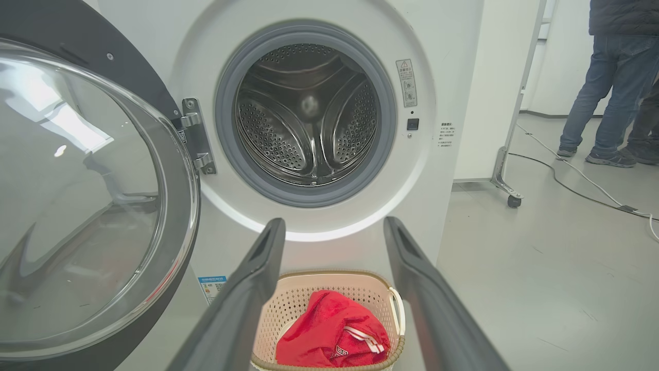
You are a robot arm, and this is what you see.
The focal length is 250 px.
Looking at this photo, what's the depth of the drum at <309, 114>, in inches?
20.6 inches, roughly.
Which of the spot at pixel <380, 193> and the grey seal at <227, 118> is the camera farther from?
The spot at pixel <380, 193> is the farther one.
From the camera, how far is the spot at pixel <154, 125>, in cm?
30.9 centimeters.
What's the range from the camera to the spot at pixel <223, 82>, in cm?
The camera is 43.2 centimeters from the spot at pixel <223, 82>.
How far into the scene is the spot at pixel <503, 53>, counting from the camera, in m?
Roughly 1.014 meters.
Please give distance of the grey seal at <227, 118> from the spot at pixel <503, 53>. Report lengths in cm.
Somewhere around 116.2 centimeters.
